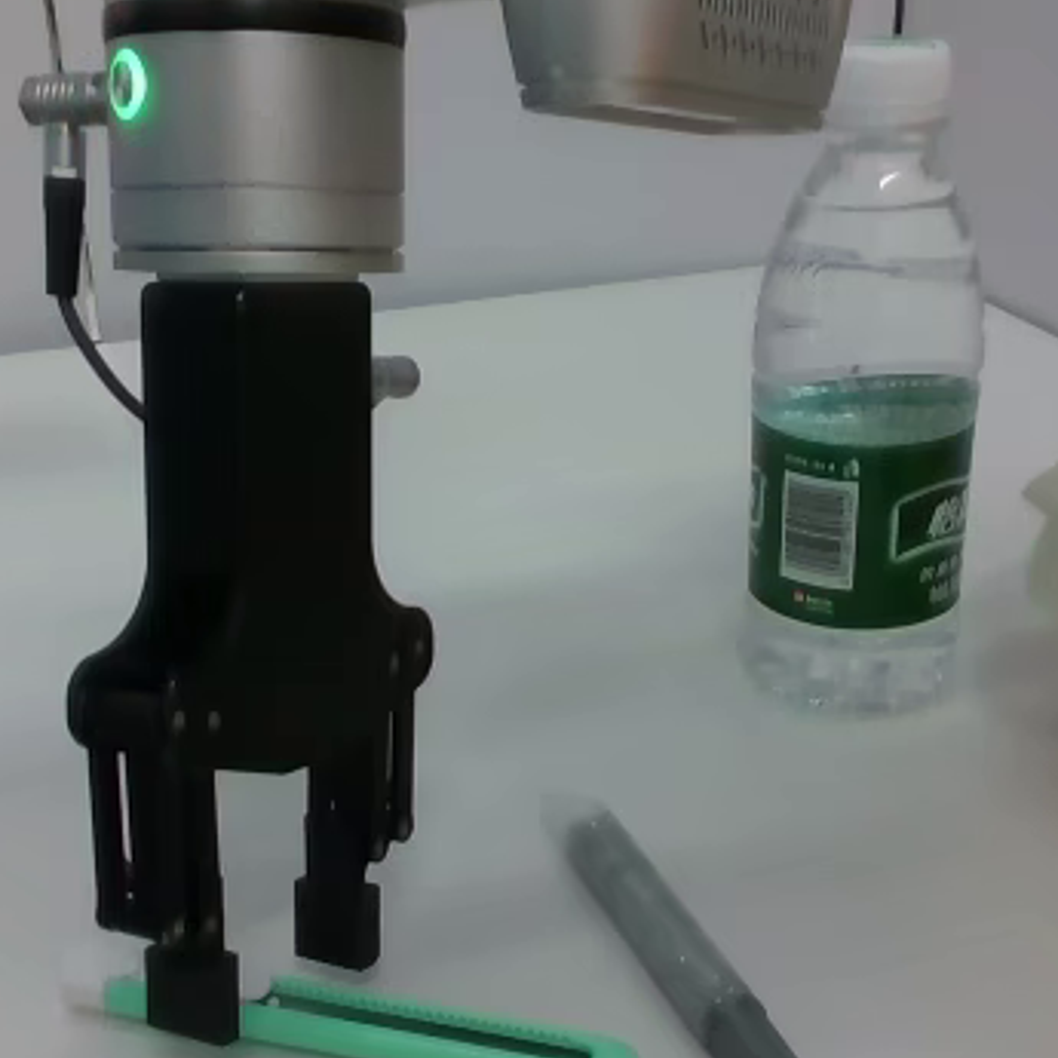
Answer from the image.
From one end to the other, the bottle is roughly 18.0 cm.
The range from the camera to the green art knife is 38.9 cm.
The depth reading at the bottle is 48.7 cm.
